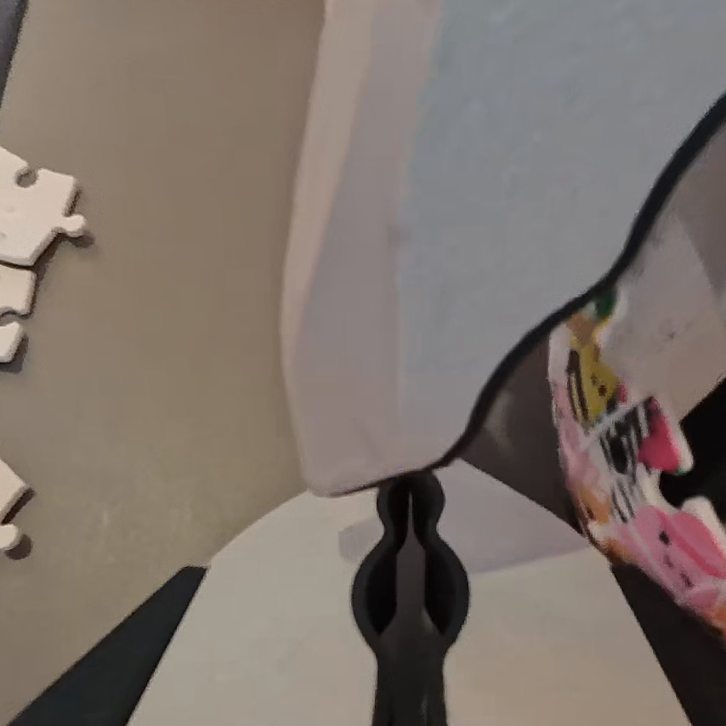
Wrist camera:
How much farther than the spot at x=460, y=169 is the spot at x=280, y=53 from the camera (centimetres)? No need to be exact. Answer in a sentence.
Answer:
Compared with the spot at x=460, y=169, the spot at x=280, y=53 is farther from the lens by 17 cm.
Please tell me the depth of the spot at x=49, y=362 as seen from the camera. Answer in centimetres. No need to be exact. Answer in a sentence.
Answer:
From the lens, the spot at x=49, y=362 is about 17 cm away.
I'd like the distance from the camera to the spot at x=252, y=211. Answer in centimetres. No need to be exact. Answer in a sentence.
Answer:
The camera is separated from the spot at x=252, y=211 by 19 cm.
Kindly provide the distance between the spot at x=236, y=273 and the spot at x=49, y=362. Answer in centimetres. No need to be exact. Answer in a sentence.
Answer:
The distance from the spot at x=236, y=273 to the spot at x=49, y=362 is 5 cm.
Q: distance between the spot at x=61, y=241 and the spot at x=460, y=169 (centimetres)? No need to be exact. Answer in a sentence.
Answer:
The spot at x=460, y=169 lies at a distance from the spot at x=61, y=241 of about 16 cm.
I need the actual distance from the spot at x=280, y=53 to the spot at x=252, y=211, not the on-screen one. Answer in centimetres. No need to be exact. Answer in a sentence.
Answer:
Measured in 3D, the distance from the spot at x=280, y=53 to the spot at x=252, y=211 is 5 cm.
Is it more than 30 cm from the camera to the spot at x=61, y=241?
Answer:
no
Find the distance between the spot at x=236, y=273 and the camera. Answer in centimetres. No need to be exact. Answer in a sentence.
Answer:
From the lens, the spot at x=236, y=273 is about 18 cm away.
